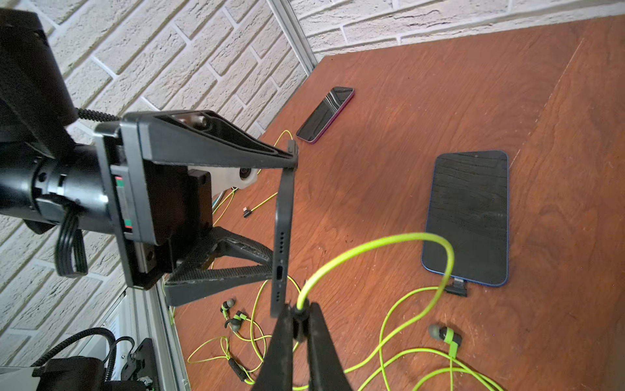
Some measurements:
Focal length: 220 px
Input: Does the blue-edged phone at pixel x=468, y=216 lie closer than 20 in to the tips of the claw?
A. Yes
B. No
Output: A. Yes
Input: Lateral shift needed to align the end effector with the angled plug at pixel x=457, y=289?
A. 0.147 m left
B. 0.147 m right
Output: B. 0.147 m right
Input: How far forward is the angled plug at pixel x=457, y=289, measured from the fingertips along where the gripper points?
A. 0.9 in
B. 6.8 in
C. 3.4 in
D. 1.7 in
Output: C. 3.4 in
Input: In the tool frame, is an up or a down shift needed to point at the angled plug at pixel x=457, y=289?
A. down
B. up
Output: A. down
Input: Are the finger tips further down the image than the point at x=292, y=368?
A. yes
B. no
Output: B. no
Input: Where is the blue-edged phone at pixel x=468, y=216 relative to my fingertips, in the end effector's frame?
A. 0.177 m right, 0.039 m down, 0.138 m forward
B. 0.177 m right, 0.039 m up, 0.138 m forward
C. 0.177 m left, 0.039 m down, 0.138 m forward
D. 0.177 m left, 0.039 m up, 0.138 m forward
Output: A. 0.177 m right, 0.039 m down, 0.138 m forward
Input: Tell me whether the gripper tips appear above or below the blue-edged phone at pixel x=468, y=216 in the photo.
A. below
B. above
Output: A. below
